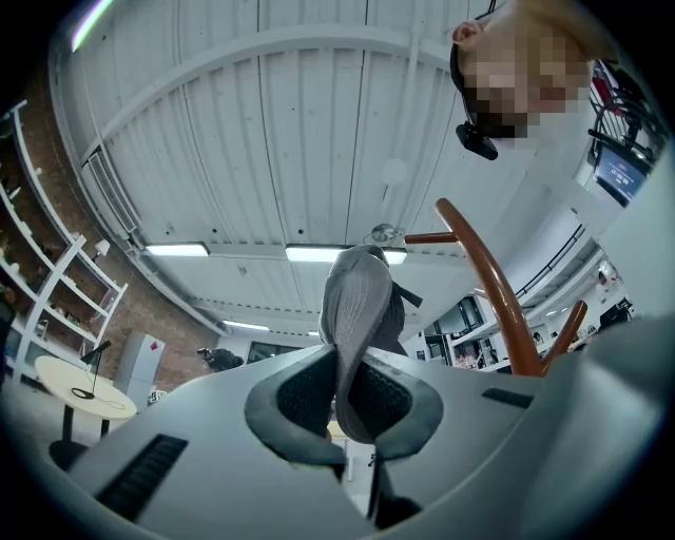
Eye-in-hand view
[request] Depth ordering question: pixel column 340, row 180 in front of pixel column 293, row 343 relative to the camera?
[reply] Yes.
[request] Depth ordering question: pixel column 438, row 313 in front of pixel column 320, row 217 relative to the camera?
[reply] No.
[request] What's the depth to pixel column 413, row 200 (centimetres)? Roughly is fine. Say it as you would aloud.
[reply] One hundred forty-two centimetres.
